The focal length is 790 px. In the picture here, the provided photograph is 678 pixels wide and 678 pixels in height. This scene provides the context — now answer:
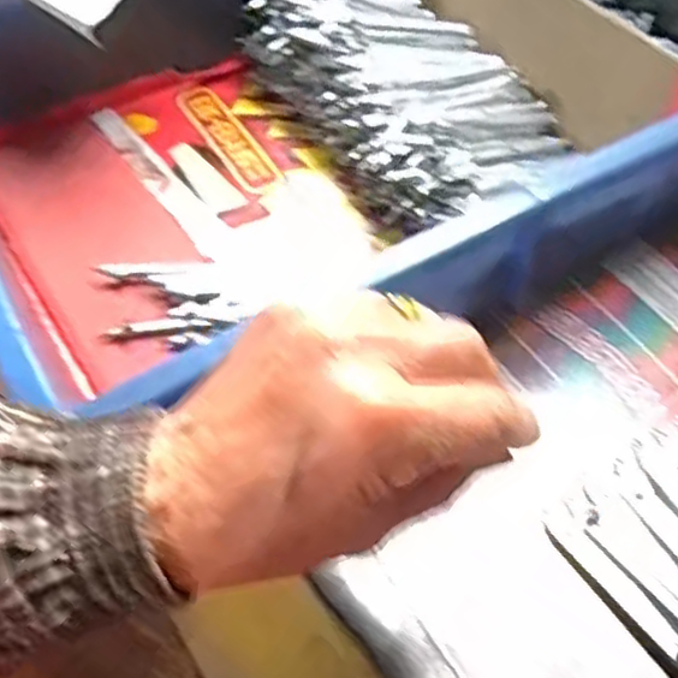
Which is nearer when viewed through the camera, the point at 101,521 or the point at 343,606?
the point at 101,521

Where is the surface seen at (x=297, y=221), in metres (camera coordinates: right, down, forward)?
(-0.022, -0.062, 0.446)

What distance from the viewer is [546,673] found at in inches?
11.27

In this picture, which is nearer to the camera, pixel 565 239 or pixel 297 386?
pixel 297 386

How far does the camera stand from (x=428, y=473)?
0.695 feet

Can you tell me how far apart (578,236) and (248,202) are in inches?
7.25

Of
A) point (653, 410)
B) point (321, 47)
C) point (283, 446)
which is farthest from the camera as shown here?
point (321, 47)

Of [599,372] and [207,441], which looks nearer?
[207,441]

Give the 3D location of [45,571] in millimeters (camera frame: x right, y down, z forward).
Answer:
(-77, 62, 208)

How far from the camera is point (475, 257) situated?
0.347 m

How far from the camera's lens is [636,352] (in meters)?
0.380

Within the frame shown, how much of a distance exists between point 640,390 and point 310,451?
223 millimetres

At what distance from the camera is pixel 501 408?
0.217 meters

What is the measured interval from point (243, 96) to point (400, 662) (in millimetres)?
367

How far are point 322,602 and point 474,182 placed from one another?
0.219 m

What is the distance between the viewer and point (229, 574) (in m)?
0.214

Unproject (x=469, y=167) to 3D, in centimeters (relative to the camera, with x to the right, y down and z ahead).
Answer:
(6.6, -8.3, 40.3)

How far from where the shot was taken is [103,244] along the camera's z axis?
44.6 centimetres

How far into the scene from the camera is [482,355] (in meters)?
0.229

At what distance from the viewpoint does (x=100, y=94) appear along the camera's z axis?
50.7cm

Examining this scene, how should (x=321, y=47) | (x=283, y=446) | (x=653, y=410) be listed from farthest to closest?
(x=321, y=47) → (x=653, y=410) → (x=283, y=446)

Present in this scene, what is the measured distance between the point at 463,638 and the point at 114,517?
156mm

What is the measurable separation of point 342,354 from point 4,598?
4.24 inches
